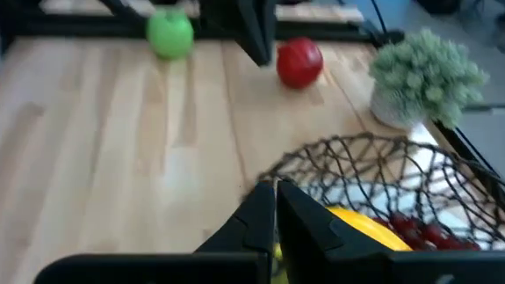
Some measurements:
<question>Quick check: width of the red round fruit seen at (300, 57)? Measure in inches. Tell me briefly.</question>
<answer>The breadth of the red round fruit seen at (300, 57) is about 3.0 inches.</answer>
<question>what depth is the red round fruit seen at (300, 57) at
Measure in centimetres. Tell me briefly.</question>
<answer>The red round fruit seen at (300, 57) appears at a camera distance of 46.7 centimetres.</answer>
